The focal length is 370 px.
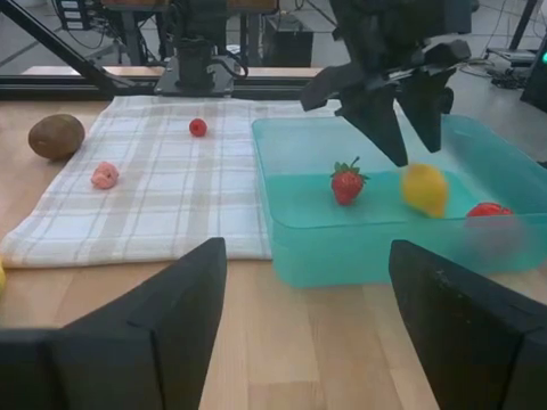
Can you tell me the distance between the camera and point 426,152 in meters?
0.449

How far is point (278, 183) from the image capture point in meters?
0.418

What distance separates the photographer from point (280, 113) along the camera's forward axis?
1.885 feet

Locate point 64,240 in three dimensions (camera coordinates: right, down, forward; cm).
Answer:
(-18.6, 3.2, 32.5)

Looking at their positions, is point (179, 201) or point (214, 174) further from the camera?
point (214, 174)

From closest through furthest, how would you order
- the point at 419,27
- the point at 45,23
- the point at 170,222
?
1. the point at 419,27
2. the point at 170,222
3. the point at 45,23

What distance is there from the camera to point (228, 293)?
0.971 ft

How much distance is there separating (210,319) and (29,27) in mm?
629

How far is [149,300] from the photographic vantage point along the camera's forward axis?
0.228 feet

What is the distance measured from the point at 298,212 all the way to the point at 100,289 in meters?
0.194

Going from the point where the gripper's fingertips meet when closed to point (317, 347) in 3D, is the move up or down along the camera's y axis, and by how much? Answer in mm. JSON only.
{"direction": "down", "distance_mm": 83}

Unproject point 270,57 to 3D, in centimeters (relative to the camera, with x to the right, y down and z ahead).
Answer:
(-1.9, -94.6, 235.9)

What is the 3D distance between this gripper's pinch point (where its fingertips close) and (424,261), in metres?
0.034

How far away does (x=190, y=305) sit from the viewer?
76 millimetres

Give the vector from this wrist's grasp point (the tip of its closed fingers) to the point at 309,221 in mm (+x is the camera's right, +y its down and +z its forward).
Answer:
(26, -2, 258)

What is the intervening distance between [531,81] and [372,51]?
11.525 feet

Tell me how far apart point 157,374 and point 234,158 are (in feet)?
1.331

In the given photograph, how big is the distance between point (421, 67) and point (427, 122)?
0.053 meters

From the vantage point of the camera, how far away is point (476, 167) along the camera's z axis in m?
0.422

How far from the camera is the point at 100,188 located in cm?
39.2

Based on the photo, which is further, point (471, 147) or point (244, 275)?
point (471, 147)

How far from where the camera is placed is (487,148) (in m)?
0.404

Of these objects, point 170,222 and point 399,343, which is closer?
point 399,343

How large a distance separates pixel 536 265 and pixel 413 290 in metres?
0.299

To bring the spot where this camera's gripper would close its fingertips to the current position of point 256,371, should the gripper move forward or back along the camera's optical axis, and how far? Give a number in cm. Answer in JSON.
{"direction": "forward", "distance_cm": 13.5}

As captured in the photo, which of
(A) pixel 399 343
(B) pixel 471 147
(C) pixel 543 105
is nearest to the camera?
(A) pixel 399 343

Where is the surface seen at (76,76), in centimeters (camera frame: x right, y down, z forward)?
(-33.6, -21.9, 62.3)
